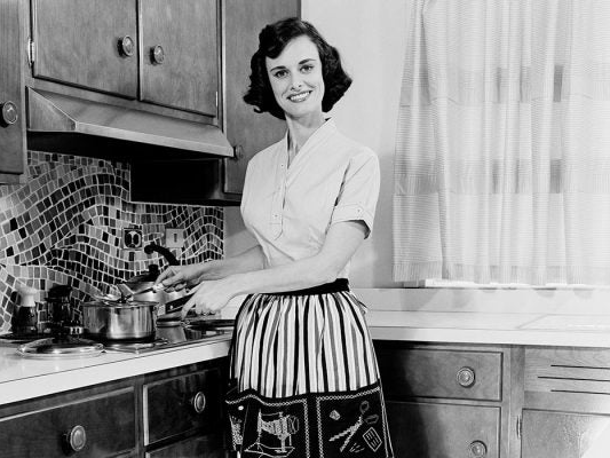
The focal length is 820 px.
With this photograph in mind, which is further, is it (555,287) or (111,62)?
(555,287)

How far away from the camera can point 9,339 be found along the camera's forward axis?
212cm

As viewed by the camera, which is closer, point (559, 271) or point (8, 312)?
point (8, 312)

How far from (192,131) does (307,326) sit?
0.78 metres

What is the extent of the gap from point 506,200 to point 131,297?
135 cm

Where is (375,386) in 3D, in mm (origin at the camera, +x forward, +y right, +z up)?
(2108, 183, -406)

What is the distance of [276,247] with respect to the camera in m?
2.18

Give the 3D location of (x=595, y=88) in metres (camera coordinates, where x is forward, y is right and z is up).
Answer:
(2.76, 0.98, 0.47)

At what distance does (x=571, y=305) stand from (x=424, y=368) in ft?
2.42

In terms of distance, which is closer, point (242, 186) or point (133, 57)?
point (133, 57)

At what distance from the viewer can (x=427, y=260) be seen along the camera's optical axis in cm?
294

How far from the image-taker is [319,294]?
2116mm

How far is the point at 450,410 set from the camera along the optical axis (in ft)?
7.98

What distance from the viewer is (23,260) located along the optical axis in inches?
91.2

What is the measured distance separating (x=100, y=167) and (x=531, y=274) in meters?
1.50

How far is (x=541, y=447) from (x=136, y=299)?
123cm

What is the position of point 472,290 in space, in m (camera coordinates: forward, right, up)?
(3.02, 0.62, -0.23)

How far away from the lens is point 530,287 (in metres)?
2.95

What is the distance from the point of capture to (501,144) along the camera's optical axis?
9.36 feet

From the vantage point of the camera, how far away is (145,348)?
1.97m

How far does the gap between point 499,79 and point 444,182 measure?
16.8 inches
